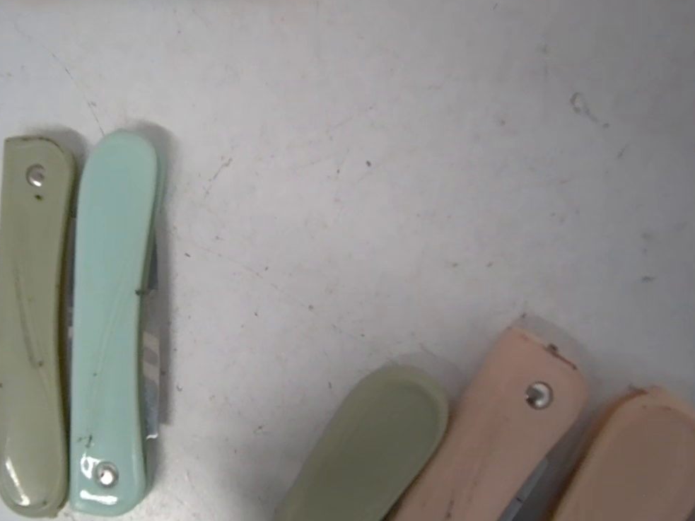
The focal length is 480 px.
[request] need distance the surface at <143, 214> to the surface at <127, 505>
a: 72 mm
b: 42 mm
[reply] a
[request] Work out how far the surface at <688, 476> is from the camera's viewpoint.
a: 113 mm
b: 199 mm
c: 348 mm
[reply] a
[request] Tell me the distance from the viewpoint to the surface at <143, 214>.
a: 119 mm
b: 271 mm
c: 179 mm
d: 409 mm
[reply] a
[request] Compute the depth of the surface at <341, 156> in camera coordinates.
a: 82 mm
b: 52 mm
c: 130 mm
[reply] c
[request] How far into the scene is the surface at <158, 327>, counting from the camera?
a: 119 mm
b: 77 mm
c: 50 mm
[reply] a
[request] Tell me the distance from the camera to the surface at <678, 465>.
a: 114 mm
b: 181 mm
c: 288 mm
[reply] a
[request] Now find how far the surface at <294, 269> is from the surface at <341, 156>.
a: 18 mm
b: 30 mm
c: 11 mm
[reply] b
